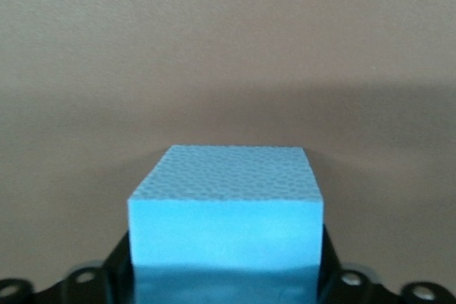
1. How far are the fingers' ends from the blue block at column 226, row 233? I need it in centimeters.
5.0 centimeters.
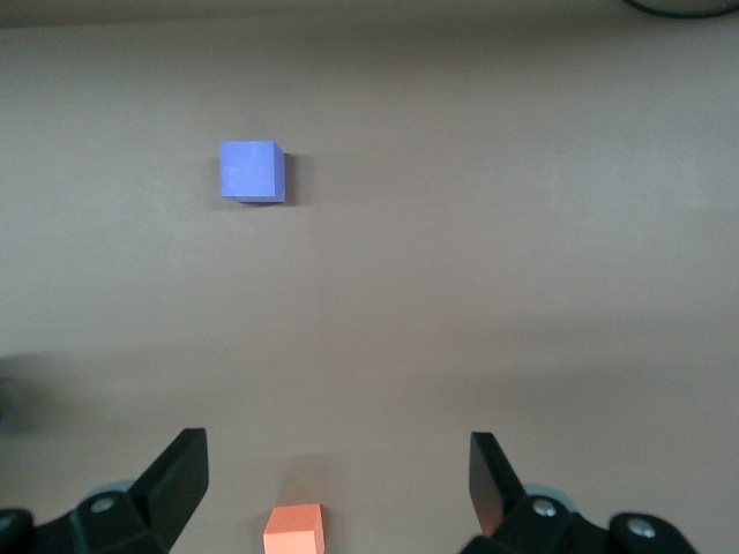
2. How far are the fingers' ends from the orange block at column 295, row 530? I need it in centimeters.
43.8 centimeters.
